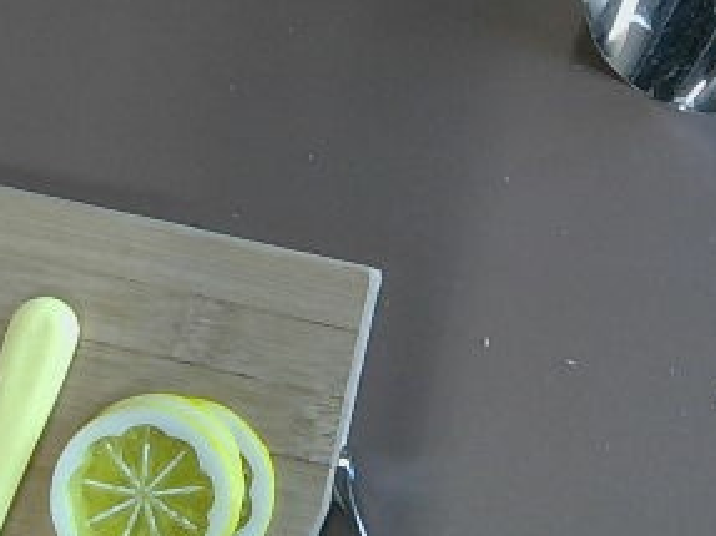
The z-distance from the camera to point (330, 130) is 39.6 cm.
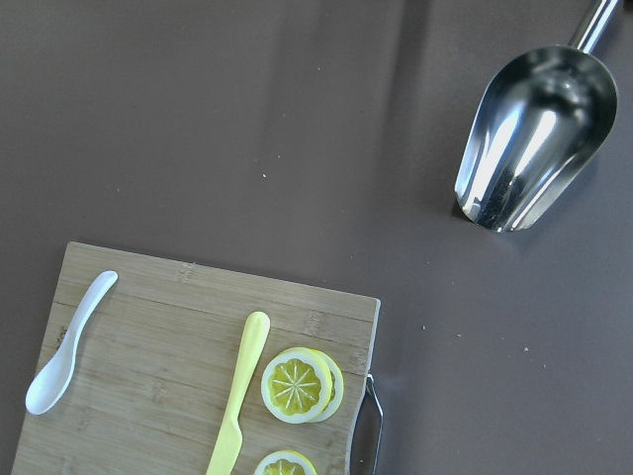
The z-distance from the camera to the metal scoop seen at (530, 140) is 36.9 cm.
